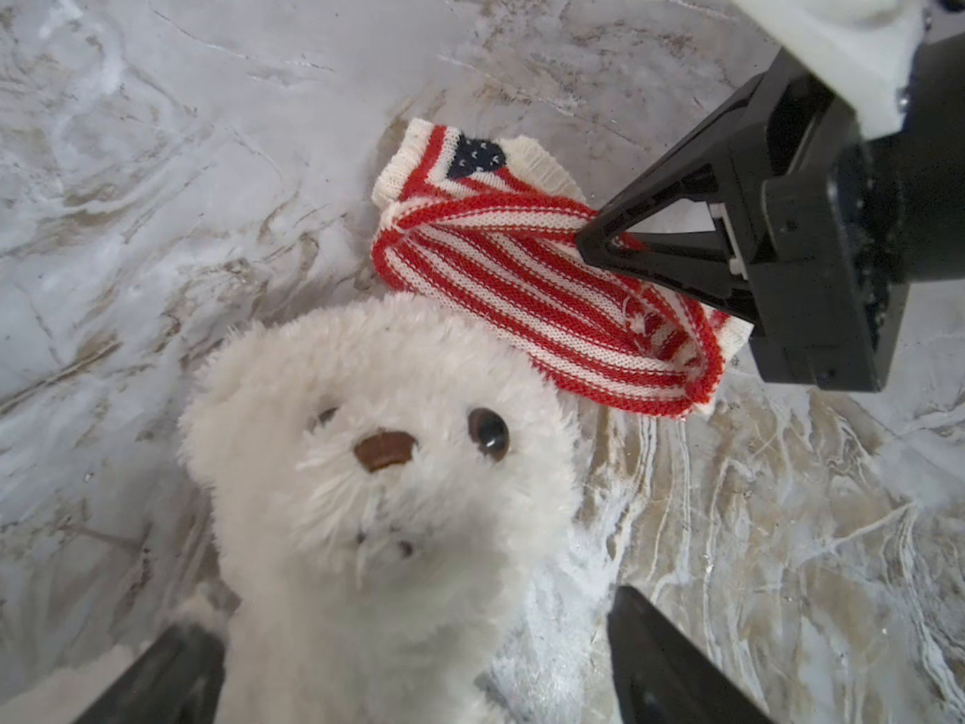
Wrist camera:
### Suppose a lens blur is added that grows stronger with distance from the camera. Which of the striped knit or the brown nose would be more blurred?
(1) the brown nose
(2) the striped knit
2

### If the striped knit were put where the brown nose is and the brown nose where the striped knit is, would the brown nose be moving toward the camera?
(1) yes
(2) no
2

